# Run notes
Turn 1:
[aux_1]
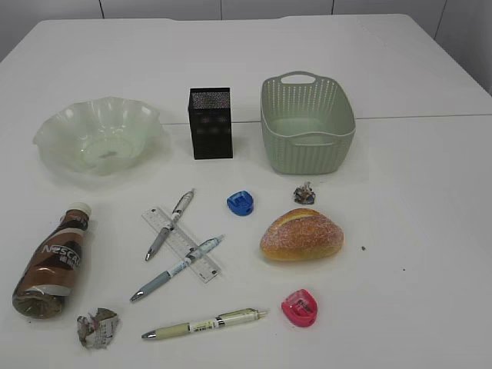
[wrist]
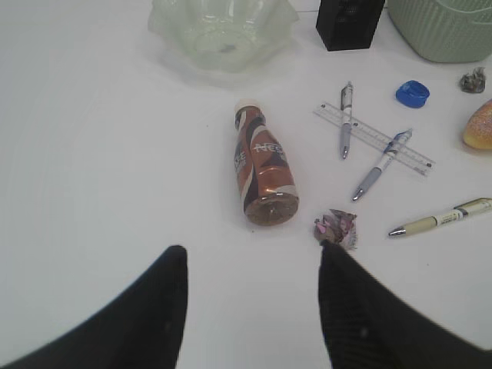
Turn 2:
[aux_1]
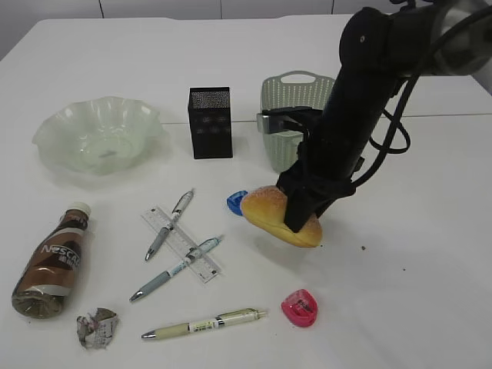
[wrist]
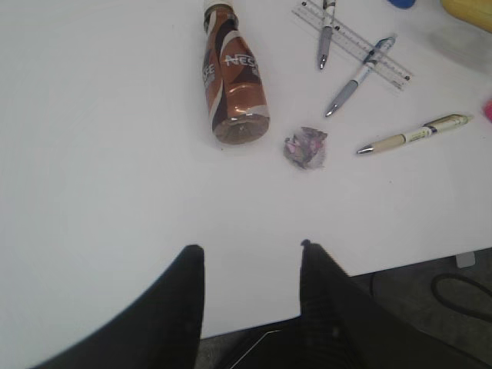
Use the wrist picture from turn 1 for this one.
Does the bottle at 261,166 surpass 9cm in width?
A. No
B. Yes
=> A
